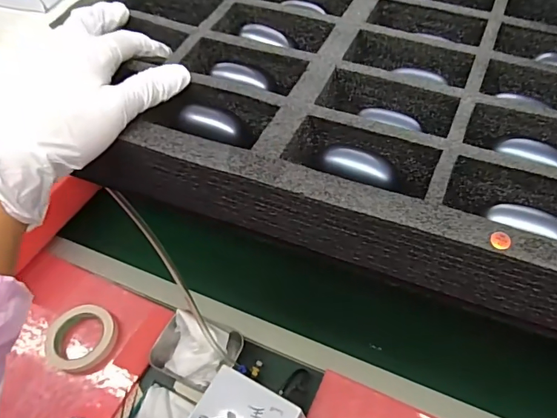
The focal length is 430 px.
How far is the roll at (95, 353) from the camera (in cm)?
73.5
